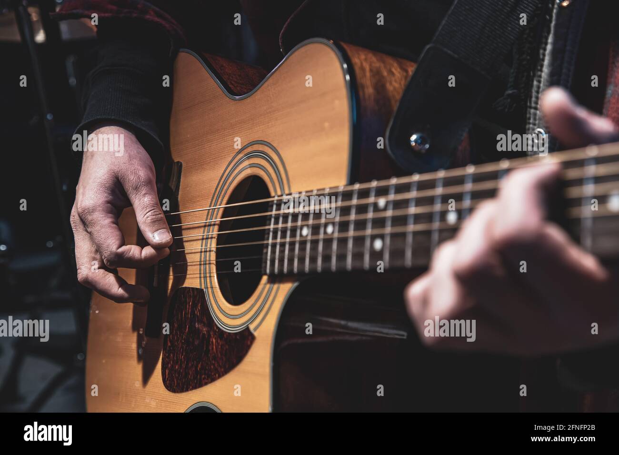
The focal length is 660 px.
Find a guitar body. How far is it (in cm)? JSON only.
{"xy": [228, 170], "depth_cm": 53.1}
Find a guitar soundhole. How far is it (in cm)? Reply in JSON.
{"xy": [244, 234], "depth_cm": 51.0}
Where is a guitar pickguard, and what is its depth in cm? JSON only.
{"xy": [198, 344], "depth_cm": 52.3}
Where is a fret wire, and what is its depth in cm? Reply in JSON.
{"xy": [410, 223], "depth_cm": 37.3}
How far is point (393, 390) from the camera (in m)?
0.449
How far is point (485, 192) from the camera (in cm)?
35.1
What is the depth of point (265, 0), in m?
0.630
